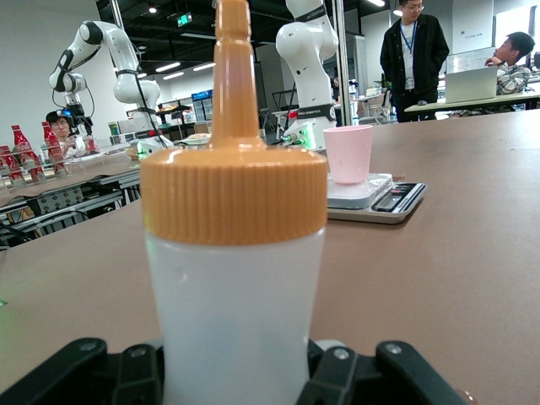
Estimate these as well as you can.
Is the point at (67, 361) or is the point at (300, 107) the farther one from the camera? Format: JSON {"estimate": "point at (300, 107)"}
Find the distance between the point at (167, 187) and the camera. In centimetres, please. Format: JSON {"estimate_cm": 7.5}
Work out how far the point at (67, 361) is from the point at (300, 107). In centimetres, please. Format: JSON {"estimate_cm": 105.9}
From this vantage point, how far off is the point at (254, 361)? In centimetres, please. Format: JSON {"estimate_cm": 8.3}
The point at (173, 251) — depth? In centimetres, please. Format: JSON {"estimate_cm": 7.8}
